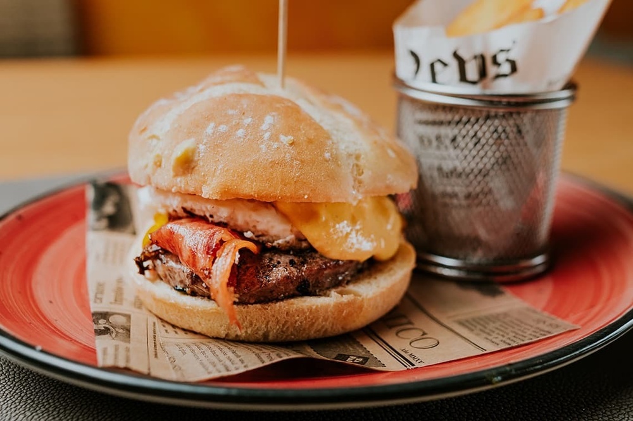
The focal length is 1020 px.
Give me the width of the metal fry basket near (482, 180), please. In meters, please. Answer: 0.087
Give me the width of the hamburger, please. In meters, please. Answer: 0.123
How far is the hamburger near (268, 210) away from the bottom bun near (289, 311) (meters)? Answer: 0.041
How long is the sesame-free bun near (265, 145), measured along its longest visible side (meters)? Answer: 0.113
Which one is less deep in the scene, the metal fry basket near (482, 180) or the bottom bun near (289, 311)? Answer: bottom bun
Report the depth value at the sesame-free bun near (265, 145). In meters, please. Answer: 0.397
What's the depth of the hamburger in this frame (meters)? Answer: 0.402
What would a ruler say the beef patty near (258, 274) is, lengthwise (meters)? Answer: 0.089
